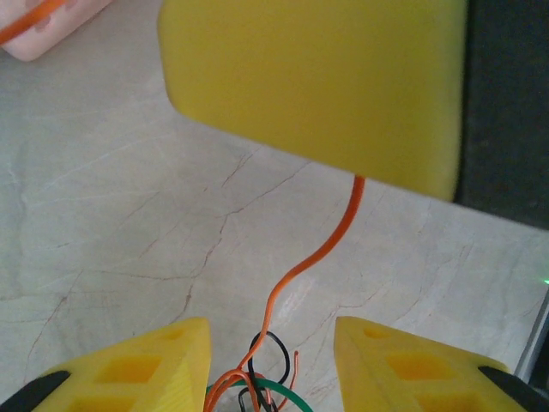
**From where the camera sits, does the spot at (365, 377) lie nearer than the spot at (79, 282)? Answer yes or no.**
Yes.

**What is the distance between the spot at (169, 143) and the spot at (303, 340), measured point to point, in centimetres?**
The distance is about 12.8cm.

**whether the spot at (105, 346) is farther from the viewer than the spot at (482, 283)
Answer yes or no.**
No.

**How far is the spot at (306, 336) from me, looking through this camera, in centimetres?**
Estimated at 18.9cm.

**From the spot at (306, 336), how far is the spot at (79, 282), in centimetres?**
My estimate is 12.0cm.

